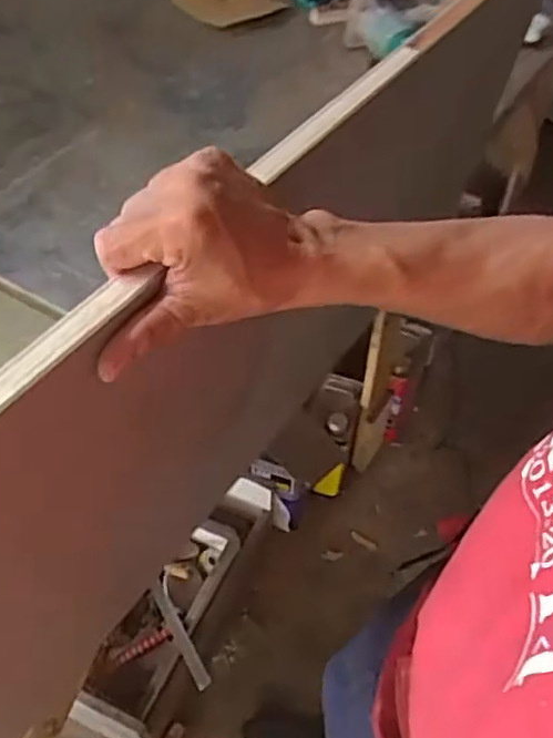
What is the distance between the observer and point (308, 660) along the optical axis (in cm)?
135.5

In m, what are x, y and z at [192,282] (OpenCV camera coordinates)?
(-0.044, -0.045, 0.381)

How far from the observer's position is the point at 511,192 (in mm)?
2062

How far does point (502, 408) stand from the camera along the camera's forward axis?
1.730 meters

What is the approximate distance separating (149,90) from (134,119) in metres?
0.061

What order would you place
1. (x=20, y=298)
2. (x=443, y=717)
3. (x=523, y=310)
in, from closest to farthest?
(x=443, y=717), (x=523, y=310), (x=20, y=298)

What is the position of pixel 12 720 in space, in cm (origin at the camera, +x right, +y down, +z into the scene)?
(-26.5, 35.3, 69.8)

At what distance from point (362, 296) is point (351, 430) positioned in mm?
1084

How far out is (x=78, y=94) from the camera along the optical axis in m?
1.200

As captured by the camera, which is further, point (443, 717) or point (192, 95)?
point (192, 95)

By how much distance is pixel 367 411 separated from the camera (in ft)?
5.038

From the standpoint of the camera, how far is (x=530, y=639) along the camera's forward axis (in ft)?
1.064

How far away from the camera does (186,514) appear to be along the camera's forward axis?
735mm

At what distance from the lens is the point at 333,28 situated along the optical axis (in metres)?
1.268

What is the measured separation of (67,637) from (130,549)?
110 mm

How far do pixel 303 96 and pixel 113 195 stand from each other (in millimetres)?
380

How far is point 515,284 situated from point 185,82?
933 mm

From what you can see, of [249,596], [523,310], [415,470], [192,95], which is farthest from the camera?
[415,470]

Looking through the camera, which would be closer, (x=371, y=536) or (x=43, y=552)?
(x=43, y=552)

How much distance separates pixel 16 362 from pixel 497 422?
1.546 m

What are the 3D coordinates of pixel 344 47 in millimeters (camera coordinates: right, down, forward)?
(115, -547, 1288)

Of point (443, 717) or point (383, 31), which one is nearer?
point (443, 717)

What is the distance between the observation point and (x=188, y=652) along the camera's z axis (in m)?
1.277
